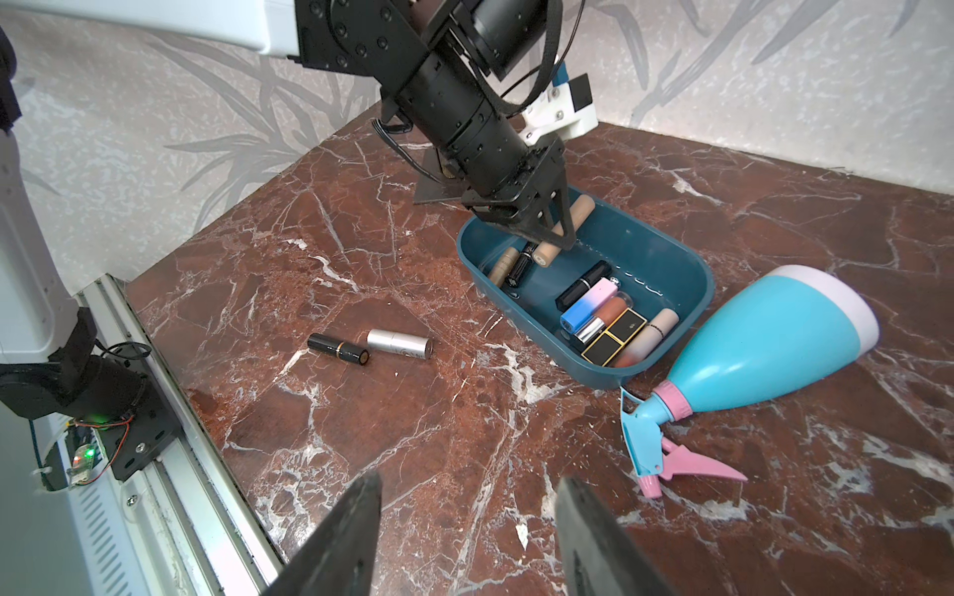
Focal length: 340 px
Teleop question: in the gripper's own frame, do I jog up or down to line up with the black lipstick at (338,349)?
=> down
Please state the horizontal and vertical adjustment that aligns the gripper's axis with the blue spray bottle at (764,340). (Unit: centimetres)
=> 23.2 centimetres to the right and 5.5 centimetres down
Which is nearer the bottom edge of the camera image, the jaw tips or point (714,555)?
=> point (714,555)
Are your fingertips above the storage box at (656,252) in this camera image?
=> no
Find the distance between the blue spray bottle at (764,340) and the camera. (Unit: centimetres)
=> 26.2 centimetres
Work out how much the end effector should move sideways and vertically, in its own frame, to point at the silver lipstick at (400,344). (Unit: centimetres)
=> 7.7 centimetres to the left and 12.5 centimetres down
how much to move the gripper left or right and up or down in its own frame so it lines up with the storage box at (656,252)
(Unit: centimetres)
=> 19.9 centimetres to the right and 2.8 centimetres down
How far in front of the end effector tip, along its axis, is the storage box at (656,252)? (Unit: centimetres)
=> 27.8 centimetres
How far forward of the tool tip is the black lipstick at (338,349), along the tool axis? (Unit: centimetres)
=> 26.6 centimetres
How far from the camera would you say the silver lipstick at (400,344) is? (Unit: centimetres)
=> 38.3 centimetres
